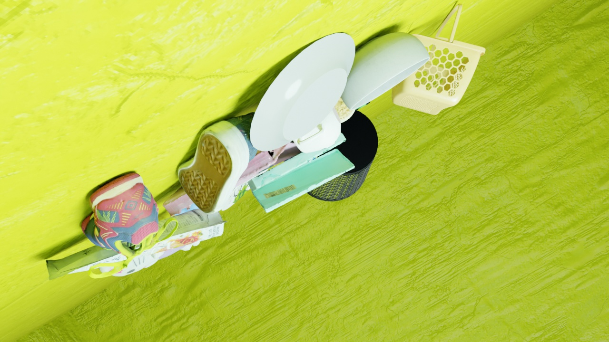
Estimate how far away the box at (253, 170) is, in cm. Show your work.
Edges: (166, 211), (299, 152)
Real size ~ 25.8 cm
Size in pixels = sqrt((299 - 166)**2 + (211 - 152)**2) = 145 px
Focal length ~ 440 px
Depth = focal length * real size / size in pixels = 440 * 25.8 / 145 = 78.3 cm
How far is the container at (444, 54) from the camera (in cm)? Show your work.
Edges: (461, 4), (409, 109)
Real size ~ 21.1 cm
Size in pixels = sqrt((461 - 409)**2 + (109 - 4)**2) = 117 px
Depth = focal length * real size / size in pixels = 440 * 21.1 / 117 = 79.4 cm
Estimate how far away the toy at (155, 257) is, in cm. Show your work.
Edges: (100, 271), (199, 242)
Real size ~ 22.5 cm
Size in pixels = sqrt((199 - 100)**2 + (271 - 242)**2) = 103 px
Depth = focal length * real size / size in pixels = 440 * 22.5 / 103 = 96.1 cm
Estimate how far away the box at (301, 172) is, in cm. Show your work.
Edges: (250, 189), (345, 139)
Real size ~ 19.3 cm
Size in pixels = sqrt((345 - 250)**2 + (189 - 139)**2) = 107 px
Depth = focal length * real size / size in pixels = 440 * 19.3 / 107 = 79.4 cm
